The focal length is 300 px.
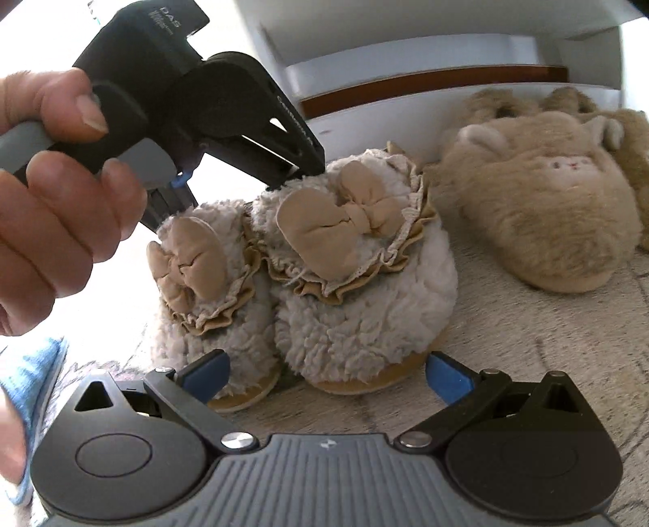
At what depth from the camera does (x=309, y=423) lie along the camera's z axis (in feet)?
0.513

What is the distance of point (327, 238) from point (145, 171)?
8.8 cm

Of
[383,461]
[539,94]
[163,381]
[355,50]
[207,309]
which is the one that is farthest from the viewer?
[355,50]

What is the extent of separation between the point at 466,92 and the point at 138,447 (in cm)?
36.0

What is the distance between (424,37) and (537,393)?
451 millimetres

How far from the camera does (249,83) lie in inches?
3.74

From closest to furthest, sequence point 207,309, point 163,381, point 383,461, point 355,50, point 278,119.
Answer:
point 383,461 → point 163,381 → point 278,119 → point 207,309 → point 355,50

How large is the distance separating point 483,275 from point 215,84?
18.9cm

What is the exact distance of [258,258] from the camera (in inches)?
5.77

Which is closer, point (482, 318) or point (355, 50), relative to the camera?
point (482, 318)

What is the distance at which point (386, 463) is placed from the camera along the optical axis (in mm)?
48

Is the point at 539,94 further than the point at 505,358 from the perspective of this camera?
Yes

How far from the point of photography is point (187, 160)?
12.3 cm

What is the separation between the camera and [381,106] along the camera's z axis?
263 millimetres

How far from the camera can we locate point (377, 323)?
13.6cm

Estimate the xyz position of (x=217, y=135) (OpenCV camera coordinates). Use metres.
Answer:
(-0.047, -0.063, 0.115)

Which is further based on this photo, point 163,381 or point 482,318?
point 482,318

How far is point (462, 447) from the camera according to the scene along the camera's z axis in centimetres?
5.0

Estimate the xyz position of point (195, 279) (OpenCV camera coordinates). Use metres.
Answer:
(-0.061, -0.001, 0.133)

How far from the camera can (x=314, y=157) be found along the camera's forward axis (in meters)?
0.130

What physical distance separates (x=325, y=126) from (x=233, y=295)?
0.714ft

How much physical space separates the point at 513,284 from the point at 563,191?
70 mm

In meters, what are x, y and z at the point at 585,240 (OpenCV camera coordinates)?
(0.146, -0.023, 0.123)
